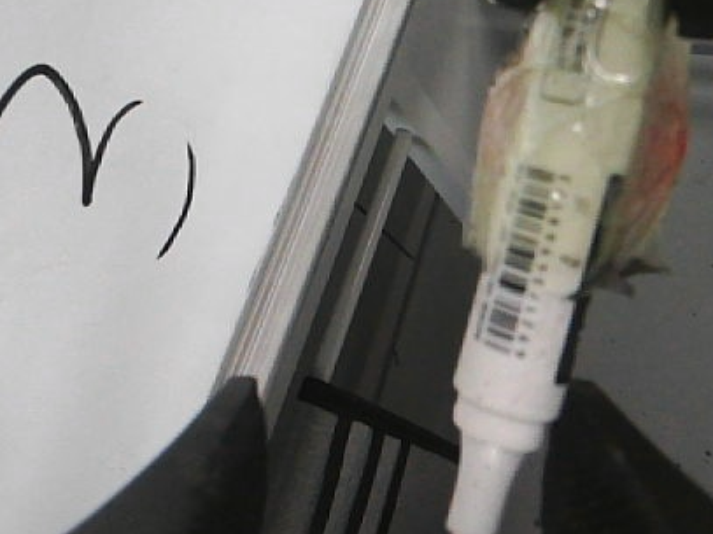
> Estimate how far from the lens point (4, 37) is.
Approx. 263 mm
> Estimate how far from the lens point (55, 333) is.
Approx. 273 mm
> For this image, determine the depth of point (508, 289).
Approx. 106 mm
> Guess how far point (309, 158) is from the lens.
Approx. 317 mm
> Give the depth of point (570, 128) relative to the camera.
Approx. 101 mm
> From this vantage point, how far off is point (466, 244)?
Approx. 115 mm
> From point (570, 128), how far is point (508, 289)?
Approx. 21 mm
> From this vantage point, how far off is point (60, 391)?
Approx. 274 mm
